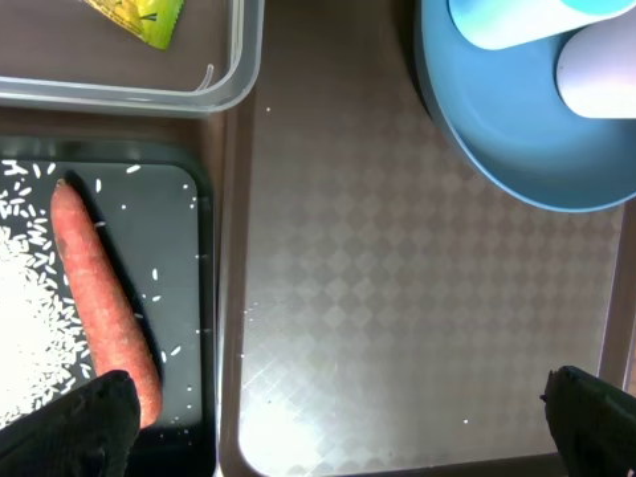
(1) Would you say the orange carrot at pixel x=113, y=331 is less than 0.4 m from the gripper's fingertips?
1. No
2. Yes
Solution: 2. Yes
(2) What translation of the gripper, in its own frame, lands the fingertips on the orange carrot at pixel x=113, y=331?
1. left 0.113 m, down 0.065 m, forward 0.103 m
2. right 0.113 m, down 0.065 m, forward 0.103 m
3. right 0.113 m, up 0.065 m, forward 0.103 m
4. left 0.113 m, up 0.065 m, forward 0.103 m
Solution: 1. left 0.113 m, down 0.065 m, forward 0.103 m
